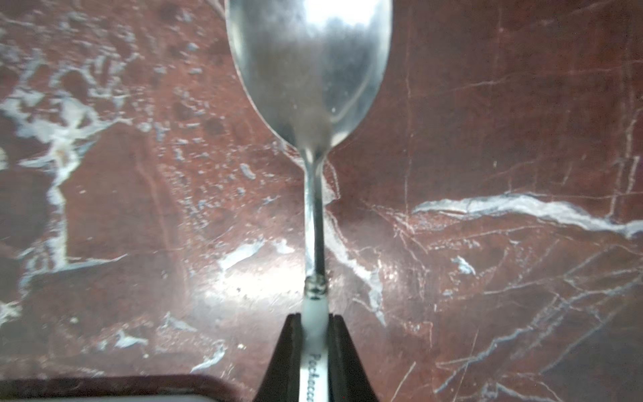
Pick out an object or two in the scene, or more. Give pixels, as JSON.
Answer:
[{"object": "spoon", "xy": [310, 69]}]

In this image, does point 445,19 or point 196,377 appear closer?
point 445,19

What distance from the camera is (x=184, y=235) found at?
139 mm

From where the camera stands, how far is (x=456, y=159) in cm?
11.7

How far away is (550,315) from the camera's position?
0.135 meters

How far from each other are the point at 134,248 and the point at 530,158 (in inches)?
9.15

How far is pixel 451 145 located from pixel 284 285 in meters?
0.121

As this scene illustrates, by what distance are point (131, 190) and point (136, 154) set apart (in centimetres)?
2.1

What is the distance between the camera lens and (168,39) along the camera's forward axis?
0.369ft

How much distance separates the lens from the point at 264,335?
0.506ft

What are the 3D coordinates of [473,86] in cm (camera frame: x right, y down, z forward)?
(7.5, -5.0, 10.8)

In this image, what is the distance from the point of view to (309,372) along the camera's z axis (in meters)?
0.087

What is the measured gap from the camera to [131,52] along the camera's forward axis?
0.378 feet

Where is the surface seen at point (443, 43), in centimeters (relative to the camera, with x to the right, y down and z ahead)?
(5.9, -6.7, 10.4)

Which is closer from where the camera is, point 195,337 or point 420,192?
point 420,192

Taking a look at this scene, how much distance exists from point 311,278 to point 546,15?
0.146m

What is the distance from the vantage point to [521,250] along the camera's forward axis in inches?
4.97

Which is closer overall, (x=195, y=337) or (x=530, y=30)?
(x=530, y=30)
